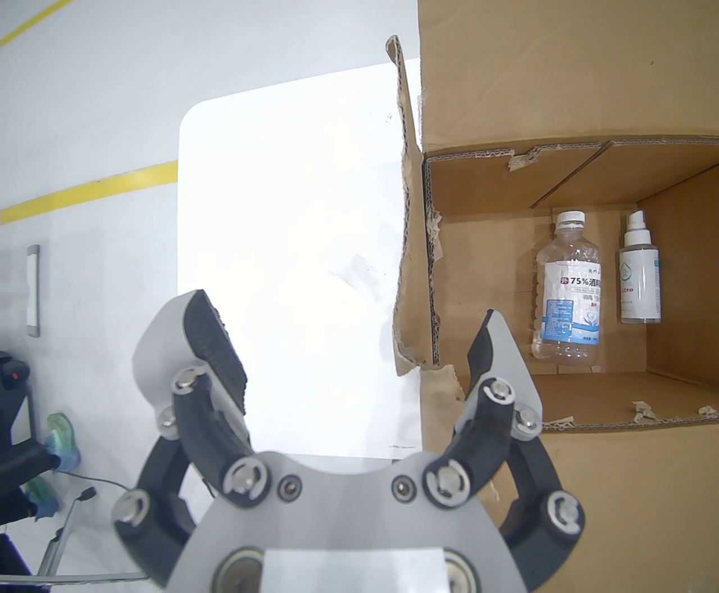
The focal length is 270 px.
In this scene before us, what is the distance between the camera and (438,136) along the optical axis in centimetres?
22.2

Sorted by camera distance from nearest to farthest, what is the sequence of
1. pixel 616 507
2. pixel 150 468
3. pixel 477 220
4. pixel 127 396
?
pixel 150 468 < pixel 616 507 < pixel 477 220 < pixel 127 396

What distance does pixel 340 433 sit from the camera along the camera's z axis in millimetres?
391

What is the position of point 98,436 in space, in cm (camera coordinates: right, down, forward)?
(-116.6, 63.9, 115.8)

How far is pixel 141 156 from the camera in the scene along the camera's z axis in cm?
118.9

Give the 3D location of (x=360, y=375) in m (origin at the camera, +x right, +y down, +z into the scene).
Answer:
(0.015, 0.113, 0.390)

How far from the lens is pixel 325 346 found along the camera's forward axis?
15.77 inches

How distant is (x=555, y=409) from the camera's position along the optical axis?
0.230m

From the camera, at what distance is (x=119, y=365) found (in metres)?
1.151

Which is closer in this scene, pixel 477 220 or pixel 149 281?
pixel 477 220

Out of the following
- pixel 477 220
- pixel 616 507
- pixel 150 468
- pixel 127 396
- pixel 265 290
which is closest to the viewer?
pixel 150 468

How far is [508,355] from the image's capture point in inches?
3.79

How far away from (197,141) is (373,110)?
304mm

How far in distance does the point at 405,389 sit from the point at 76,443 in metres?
1.709

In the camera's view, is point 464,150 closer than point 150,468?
No

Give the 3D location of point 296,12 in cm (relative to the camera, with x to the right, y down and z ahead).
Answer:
(-23.6, -124.9, 108.6)

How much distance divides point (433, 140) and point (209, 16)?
170.1 centimetres

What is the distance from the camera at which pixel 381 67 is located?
39.9 centimetres

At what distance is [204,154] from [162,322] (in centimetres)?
47.2

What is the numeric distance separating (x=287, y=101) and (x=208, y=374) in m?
0.484

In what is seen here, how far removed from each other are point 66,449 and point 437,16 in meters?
1.909

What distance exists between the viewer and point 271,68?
1098mm
